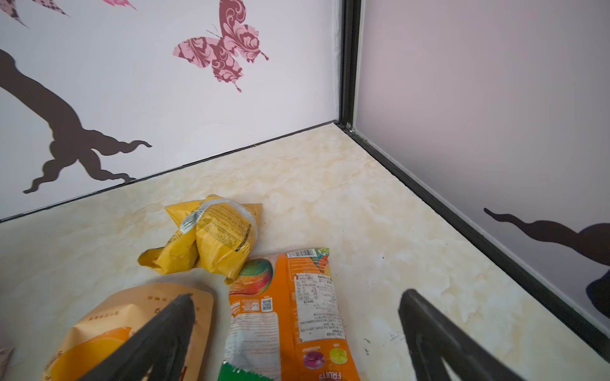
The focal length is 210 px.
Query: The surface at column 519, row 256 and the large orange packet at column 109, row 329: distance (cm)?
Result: 48.0 centimeters
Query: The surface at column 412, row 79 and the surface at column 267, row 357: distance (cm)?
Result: 43.1 centimeters
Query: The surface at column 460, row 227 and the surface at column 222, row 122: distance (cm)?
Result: 51.4 centimeters
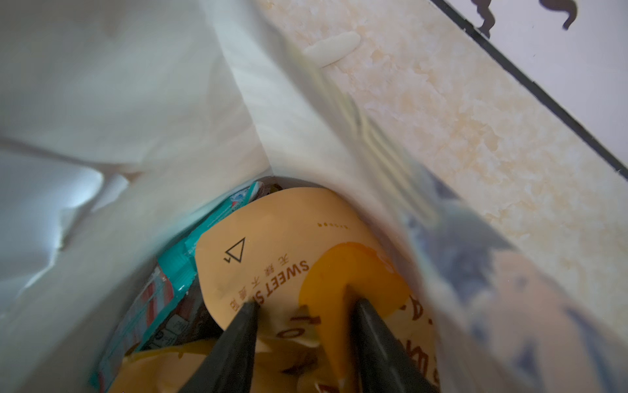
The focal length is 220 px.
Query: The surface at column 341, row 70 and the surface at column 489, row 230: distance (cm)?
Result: 29.2 centimeters
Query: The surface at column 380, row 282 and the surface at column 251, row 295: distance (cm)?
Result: 6.0 centimeters
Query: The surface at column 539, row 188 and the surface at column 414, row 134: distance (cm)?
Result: 21.4 centimeters
